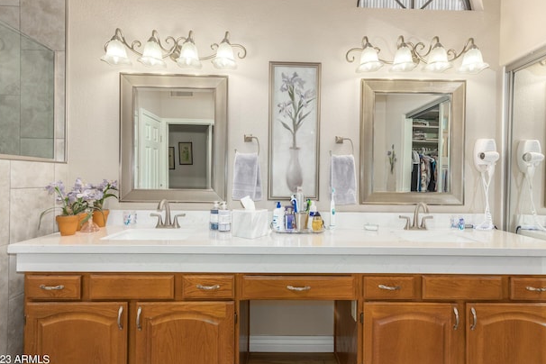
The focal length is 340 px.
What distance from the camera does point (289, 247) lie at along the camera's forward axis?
1542mm

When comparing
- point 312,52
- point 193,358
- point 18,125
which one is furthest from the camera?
point 312,52

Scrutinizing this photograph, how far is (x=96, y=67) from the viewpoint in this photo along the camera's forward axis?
216 centimetres

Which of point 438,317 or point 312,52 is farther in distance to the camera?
point 312,52

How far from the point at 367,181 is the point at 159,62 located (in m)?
1.47

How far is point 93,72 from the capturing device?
216cm

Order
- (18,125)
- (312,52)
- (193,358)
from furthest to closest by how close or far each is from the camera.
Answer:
(312,52), (18,125), (193,358)

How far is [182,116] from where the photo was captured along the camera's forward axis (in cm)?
216

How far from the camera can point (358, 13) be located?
2.19 metres

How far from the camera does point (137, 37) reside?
217 centimetres

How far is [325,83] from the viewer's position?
2190 millimetres

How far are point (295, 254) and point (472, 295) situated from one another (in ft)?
2.75

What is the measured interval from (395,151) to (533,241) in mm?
859

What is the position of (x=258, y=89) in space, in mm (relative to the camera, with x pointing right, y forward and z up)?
(-95, 2184, 590)

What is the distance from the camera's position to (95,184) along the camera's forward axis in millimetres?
2168

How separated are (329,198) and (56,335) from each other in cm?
159

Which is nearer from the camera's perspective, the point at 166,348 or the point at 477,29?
the point at 166,348

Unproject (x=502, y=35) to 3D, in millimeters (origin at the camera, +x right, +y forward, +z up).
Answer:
(1476, 2196, 943)

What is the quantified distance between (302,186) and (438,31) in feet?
4.37

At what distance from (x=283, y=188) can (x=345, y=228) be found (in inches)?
18.4

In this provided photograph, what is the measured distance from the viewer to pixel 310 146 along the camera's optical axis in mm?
2182

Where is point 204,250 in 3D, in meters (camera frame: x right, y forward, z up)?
(-0.31, 1.53, -0.31)
